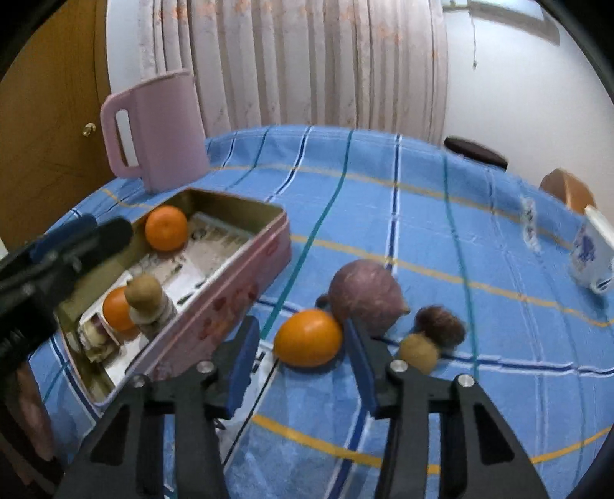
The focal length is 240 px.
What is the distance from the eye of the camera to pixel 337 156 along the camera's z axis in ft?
1.107

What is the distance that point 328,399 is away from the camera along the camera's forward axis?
12.0 cm

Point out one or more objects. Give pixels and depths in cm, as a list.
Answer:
- desk (421, 230): 23.2 cm
- dark fuzzy fruit (441, 326): 11.9 cm
- large purple fruit (365, 294): 12.3 cm
- loose orange (308, 337): 12.3 cm

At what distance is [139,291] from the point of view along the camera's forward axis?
0.119 metres

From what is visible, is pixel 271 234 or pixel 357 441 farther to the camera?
pixel 271 234

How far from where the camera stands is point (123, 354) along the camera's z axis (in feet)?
0.449

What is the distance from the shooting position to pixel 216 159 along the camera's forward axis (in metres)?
0.425

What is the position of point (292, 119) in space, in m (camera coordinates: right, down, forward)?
(-0.042, -0.769, 1.099)

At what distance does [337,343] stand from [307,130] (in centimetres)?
36.6

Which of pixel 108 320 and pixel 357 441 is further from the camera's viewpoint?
pixel 108 320

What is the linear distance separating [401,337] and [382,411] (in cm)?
9.8

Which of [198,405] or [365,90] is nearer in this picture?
[198,405]

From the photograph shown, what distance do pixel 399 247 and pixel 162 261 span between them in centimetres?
24.0

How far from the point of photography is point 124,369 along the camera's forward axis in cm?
12.7

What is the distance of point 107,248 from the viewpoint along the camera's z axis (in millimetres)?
85

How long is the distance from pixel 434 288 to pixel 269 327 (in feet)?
0.453

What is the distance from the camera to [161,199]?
13.07 inches

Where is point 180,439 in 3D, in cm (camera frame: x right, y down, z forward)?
(-3.1, 4.5, 4.2)
